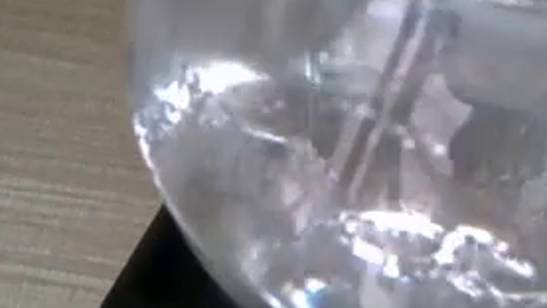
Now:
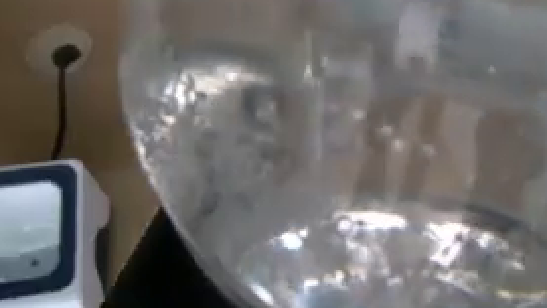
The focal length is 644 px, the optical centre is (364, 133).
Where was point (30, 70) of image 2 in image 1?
out of view
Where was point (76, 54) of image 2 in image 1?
out of view
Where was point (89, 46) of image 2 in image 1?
out of view
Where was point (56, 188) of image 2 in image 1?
out of view
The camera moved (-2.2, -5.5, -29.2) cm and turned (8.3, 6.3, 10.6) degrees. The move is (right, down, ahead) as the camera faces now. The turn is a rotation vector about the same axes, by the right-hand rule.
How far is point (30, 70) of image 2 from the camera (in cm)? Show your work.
Match in image 1: out of view, so can't triangulate
Estimated depth: about 56.9 cm
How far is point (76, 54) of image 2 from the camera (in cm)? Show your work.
Match in image 1: out of view, so can't triangulate
Estimated depth: about 58.4 cm
